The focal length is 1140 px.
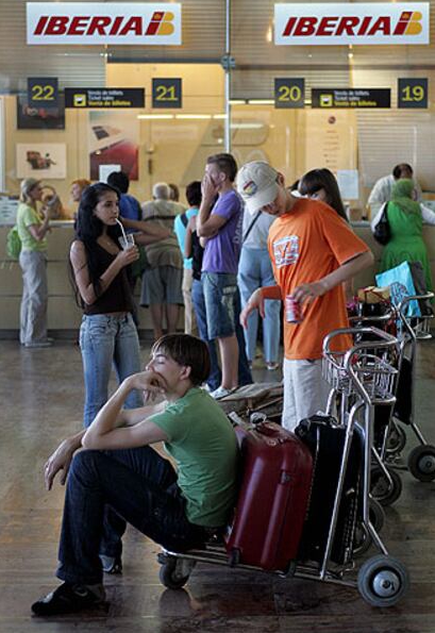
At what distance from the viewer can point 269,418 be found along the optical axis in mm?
5504

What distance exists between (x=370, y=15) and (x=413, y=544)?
8.49 m

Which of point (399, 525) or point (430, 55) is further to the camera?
point (430, 55)

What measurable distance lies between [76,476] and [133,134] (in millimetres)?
9064

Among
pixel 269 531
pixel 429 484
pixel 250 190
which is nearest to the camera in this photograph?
pixel 269 531

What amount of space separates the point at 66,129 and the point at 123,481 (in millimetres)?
8972

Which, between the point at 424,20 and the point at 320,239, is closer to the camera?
the point at 320,239

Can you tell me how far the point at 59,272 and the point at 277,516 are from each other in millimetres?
8051

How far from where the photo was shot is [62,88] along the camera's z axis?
12211 mm

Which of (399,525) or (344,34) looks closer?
(399,525)

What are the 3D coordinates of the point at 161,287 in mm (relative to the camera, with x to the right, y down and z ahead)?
(-537, -273, 10828)

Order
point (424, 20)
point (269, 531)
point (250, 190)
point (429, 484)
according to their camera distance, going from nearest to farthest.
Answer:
point (269, 531) → point (250, 190) → point (429, 484) → point (424, 20)

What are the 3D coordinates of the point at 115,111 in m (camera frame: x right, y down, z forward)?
(-1.11, -2.24, 12.38)

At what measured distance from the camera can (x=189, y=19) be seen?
1218cm

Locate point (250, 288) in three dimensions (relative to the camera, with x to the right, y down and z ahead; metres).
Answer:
(0.27, -0.22, 9.22)

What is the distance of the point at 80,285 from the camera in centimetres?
546

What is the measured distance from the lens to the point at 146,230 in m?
6.24

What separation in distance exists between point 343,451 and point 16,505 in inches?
79.4

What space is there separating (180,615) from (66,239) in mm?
7994

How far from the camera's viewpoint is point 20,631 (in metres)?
3.84

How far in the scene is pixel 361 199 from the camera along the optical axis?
12.5 meters

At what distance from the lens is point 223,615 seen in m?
3.98

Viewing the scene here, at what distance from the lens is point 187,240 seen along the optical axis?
8.25 metres
